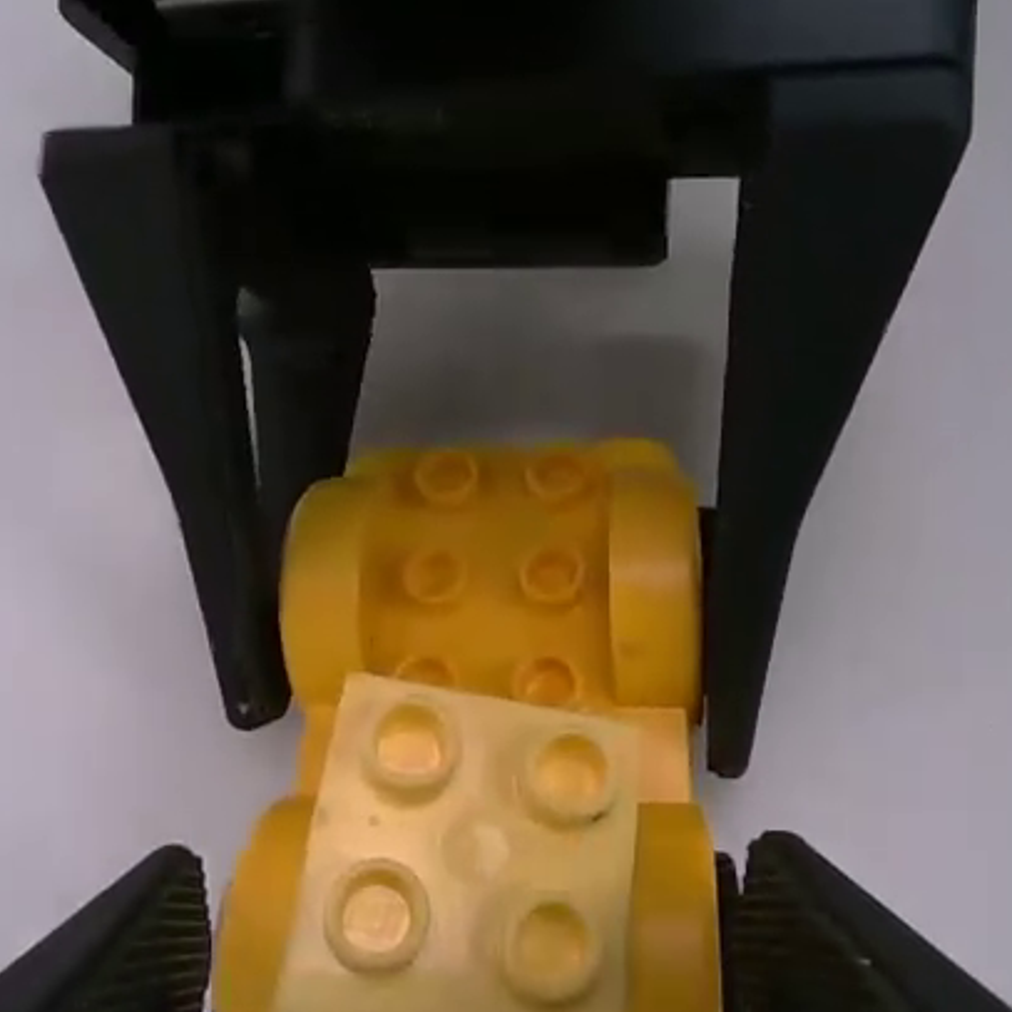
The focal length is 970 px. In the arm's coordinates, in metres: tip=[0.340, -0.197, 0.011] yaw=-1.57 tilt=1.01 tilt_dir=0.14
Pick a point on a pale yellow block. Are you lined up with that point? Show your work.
Pale yellow block: at (458, 893)
Going straight down, the gripper lands at: (476, 893)
Gap right in the picture: about 0.000 m
Gap up in the picture: about -0.001 m
Picture right, in the arm's axes = (cos(yaw), sin(yaw)) = (cos(-1.57), sin(-1.57)) = (0.001, -1.000)
Picture up, in the arm's axes = (-sin(yaw), cos(yaw)) = (1.000, 0.001)
Move = gap right * picture right + gap up * picture up = 0.000 * (0.001, -1.000) + (-0.001) * (1.000, 0.001) = (-0.001, 0.000) m
Target = tip + move = (0.340, -0.197) + (-0.001, 0.000) = (0.339, -0.197) m
Distance to move = sqrt((-0.001)^2 + 0.000^2) = 0.001 m
Lined up (within 0.02 m)? 0.001 < 0.02, so yes
